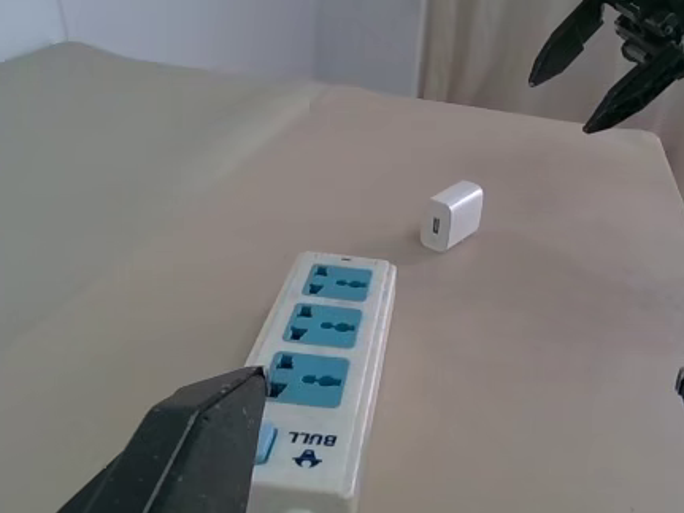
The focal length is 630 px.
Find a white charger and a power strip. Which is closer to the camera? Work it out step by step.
White charger: pixel (451, 218), depth: about 40.8 cm
Power strip: pixel (321, 345), depth: about 27.1 cm
Compare the depths: 27.1 < 40.8
Answer: power strip
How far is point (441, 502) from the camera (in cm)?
25.4
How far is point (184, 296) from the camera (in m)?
0.359
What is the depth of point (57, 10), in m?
0.787
